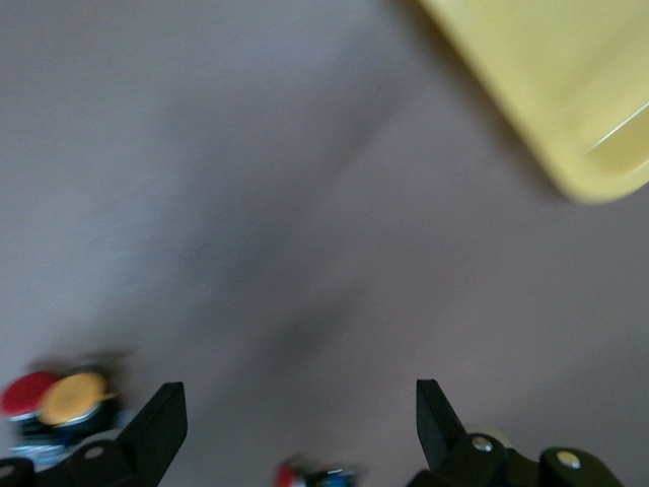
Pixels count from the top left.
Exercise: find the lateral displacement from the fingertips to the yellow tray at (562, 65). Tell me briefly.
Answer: Approximately 0.151m to the right.
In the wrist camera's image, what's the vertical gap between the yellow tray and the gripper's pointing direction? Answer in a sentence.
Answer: You need 0.157m up.
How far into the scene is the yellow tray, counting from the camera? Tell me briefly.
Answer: Somewhere near 0.229m.
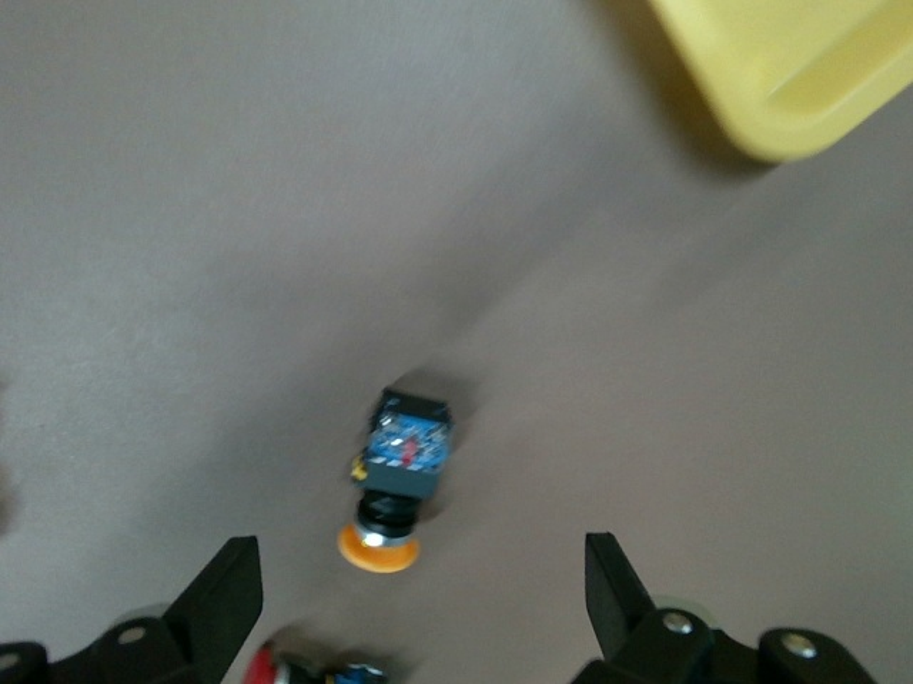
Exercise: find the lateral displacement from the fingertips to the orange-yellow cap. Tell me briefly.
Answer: Approximately 0.028m to the left.
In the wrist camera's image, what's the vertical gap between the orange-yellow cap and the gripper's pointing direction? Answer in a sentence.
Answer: You need 0.052m down.
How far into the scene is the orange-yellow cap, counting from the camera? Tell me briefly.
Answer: Somewhere near 0.257m.
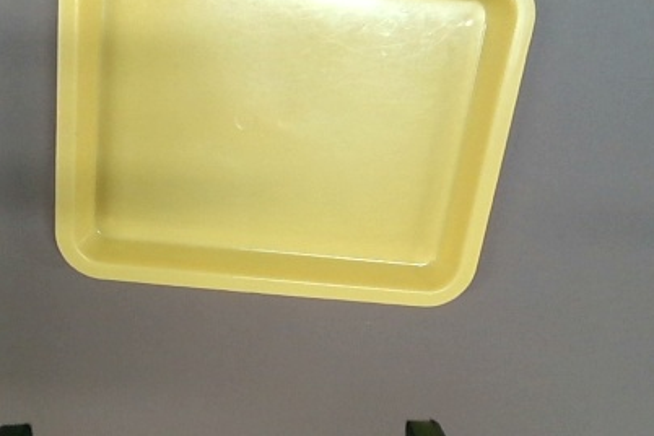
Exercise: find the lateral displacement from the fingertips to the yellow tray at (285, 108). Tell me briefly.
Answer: Approximately 0.032m to the right.
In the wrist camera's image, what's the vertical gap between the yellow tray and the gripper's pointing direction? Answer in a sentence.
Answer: You need 0.096m up.
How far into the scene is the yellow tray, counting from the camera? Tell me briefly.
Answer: Somewhere near 0.486m.
